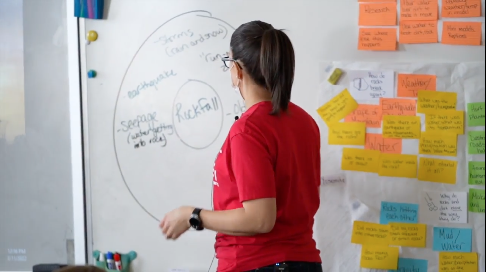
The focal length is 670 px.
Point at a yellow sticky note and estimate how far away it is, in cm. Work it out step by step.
Pixel: (338, 107)
Endpoints: (321, 117), (353, 98)
Span in pixels = sqrt((353 - 321)^2 + (117 - 98)^2) = 37 px
Physical span ≈ 12.7 cm
Distance = focal length * physical span / span in pixels = 670 * 12.7 / 37 = 230.0 cm
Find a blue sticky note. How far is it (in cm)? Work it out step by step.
Pixel: (398, 212)
Endpoints: (379, 212), (418, 213)
Span in pixels = sqrt((418 - 379)^2 + (213 - 212)^2) = 39 px
Physical span ≈ 12.7 cm
Distance = focal length * physical span / span in pixels = 670 * 12.7 / 39 = 218.2 cm
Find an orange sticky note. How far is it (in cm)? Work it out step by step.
Pixel: (461, 33)
Endpoints: (442, 32), (480, 33)
Span in pixels = sqrt((480 - 442)^2 + (33 - 32)^2) = 38 px
Physical span ≈ 12.6 cm
Distance = focal length * physical span / span in pixels = 670 * 12.6 / 38 = 222.2 cm
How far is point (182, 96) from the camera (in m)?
2.33
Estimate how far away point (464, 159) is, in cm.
219.7
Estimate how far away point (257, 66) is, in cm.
177.8
